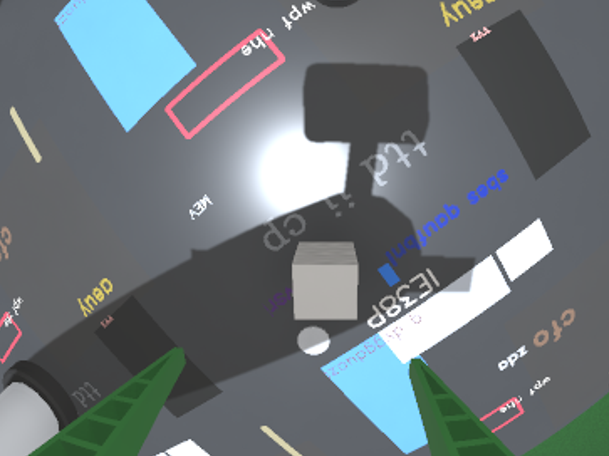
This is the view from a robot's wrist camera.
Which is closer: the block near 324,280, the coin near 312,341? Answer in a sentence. It's the block.
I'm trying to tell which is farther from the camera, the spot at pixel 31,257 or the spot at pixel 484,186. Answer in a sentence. I'd go with the spot at pixel 31,257.
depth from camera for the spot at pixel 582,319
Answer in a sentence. The depth is 205 mm.
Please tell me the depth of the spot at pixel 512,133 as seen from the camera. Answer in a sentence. Its depth is about 182 mm.
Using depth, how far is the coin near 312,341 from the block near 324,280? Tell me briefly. Just about 70 mm.
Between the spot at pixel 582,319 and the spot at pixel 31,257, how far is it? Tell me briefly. roughly 428 mm
